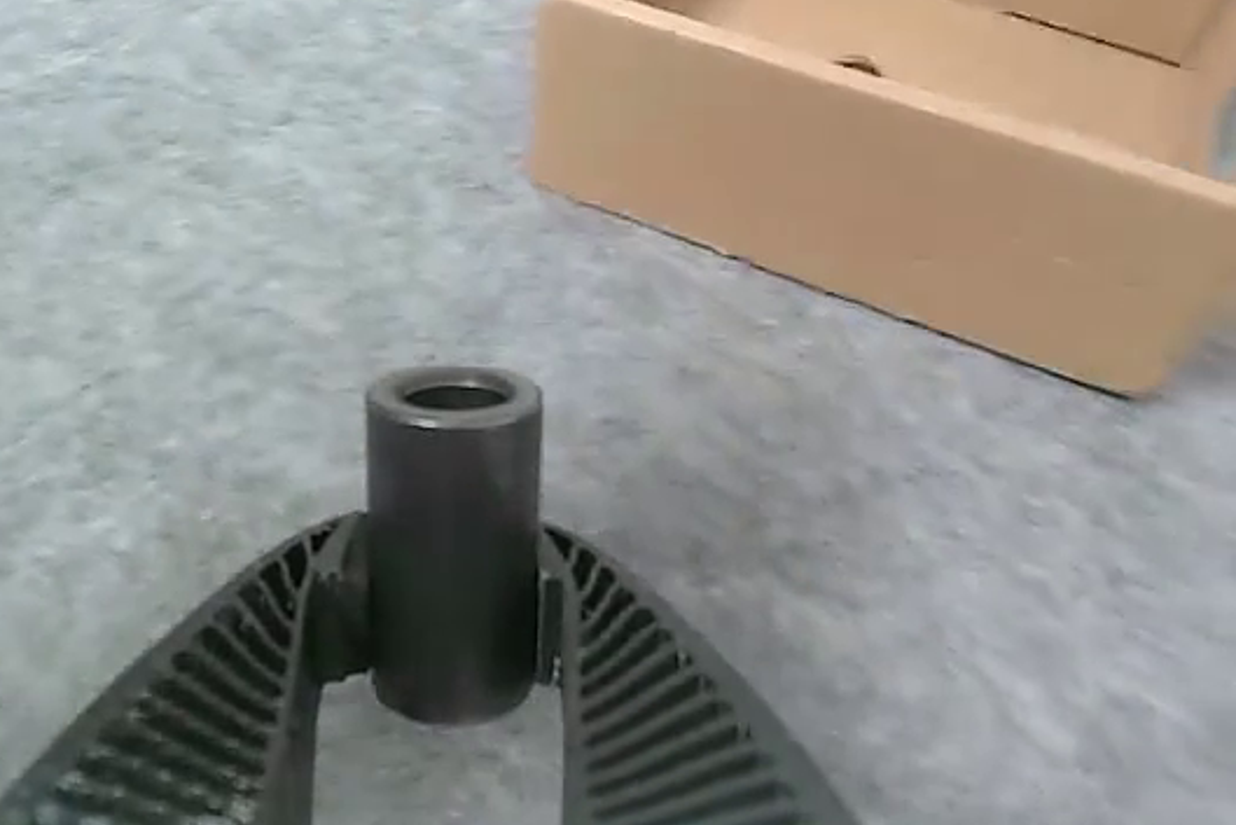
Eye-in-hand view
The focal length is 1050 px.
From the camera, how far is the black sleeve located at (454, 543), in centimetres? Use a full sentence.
Seen from the camera, the black sleeve located at (454, 543) lies at a depth of 11.9 cm.
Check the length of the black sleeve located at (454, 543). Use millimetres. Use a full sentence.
Measured end to end, the black sleeve located at (454, 543) is approximately 43 mm.
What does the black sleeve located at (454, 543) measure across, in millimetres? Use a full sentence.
The real-world width of the black sleeve located at (454, 543) is close to 20 mm.
